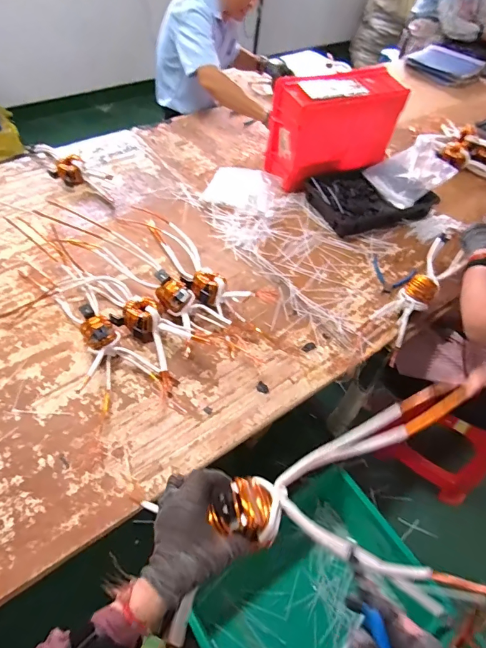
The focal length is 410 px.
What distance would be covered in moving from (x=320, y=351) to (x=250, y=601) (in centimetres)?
74.7

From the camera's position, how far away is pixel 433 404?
0.49 m

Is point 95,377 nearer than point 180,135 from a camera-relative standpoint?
Yes

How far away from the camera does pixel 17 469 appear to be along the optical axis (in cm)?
74.9

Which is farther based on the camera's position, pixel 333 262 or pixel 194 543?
pixel 333 262

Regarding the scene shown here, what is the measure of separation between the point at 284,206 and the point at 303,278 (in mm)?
302

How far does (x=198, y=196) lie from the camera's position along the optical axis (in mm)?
1276

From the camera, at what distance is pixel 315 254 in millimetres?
1160

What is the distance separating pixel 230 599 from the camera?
1.12m

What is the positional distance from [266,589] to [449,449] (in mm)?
709

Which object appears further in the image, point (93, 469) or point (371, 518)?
point (371, 518)

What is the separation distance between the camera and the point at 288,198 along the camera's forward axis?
1307 mm

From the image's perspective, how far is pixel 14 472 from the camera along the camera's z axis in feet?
2.45

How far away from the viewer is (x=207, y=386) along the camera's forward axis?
34.72 inches

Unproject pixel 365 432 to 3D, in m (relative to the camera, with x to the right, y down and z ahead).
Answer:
(0.148, 0.132, 0.493)

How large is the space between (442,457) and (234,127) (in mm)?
1407

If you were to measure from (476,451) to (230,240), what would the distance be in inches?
37.95

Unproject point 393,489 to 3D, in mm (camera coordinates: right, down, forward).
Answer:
(535, 588, 1440)

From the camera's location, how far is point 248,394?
34.59 inches

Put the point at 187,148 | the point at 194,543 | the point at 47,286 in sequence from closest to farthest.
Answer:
1. the point at 194,543
2. the point at 47,286
3. the point at 187,148

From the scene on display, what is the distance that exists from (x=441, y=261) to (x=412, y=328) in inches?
11.85

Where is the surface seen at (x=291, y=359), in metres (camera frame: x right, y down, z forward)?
(0.111, 0.082, 0.930)

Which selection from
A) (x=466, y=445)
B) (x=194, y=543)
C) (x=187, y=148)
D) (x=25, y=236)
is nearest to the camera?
(x=194, y=543)
